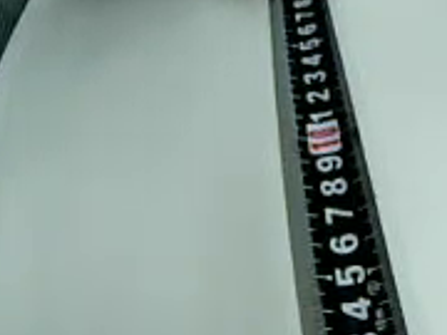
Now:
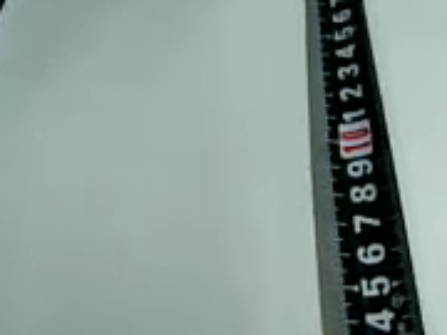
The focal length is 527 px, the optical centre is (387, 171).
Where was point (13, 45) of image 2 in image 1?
[0, 131]
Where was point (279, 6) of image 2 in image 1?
[257, 64]
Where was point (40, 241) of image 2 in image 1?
[35, 325]
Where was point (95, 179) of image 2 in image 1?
[85, 259]
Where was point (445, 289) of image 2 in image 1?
out of view
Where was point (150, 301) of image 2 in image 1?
out of view
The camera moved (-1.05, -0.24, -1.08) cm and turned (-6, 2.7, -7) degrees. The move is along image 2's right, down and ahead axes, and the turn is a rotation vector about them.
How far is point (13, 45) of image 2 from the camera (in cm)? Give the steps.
In image 1: (0, 131)
Lens distortion: too large to triangulate
Estimated depth ≈ 19.6 cm
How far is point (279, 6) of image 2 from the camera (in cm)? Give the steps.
In image 1: (257, 64)
Lens distortion: too large to triangulate
Estimated depth ≈ 21.5 cm
